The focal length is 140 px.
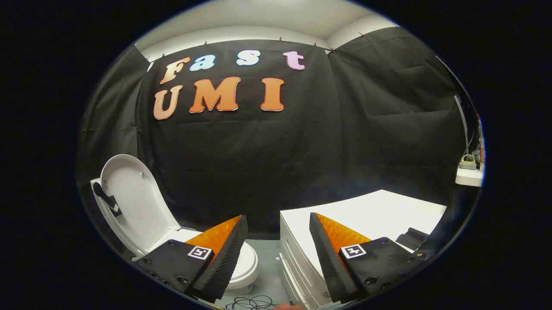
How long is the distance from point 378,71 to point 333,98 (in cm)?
56.0

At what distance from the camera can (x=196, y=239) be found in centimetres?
8.3

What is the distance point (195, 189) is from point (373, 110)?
1627 mm

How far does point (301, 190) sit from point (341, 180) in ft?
1.24

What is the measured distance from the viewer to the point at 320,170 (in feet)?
3.75

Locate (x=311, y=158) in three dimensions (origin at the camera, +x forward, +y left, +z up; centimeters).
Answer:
(112.8, -25.7, -1.3)

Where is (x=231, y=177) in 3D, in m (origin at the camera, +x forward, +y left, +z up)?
(1.062, 0.391, -0.184)

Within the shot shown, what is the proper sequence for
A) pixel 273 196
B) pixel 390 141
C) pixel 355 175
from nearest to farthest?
1. pixel 390 141
2. pixel 355 175
3. pixel 273 196

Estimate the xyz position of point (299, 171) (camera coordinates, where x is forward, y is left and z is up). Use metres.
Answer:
(1.131, -0.164, -0.135)

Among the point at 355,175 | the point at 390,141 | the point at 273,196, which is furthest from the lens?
the point at 273,196

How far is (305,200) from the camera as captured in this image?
1165mm

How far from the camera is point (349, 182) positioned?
103.1 cm

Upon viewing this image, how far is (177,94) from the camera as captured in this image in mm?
890

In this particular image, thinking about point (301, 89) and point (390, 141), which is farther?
point (301, 89)

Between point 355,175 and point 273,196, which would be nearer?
point 355,175

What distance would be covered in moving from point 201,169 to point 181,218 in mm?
740

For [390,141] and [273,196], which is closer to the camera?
[390,141]

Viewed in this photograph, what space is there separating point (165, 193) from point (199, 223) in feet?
1.63

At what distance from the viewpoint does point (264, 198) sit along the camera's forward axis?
3.674ft

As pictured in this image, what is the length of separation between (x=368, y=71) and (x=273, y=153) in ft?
3.91

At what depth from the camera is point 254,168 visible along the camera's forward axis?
108.0cm

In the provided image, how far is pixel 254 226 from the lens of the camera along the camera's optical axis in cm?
114.2

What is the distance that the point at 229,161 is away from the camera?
1.05 metres
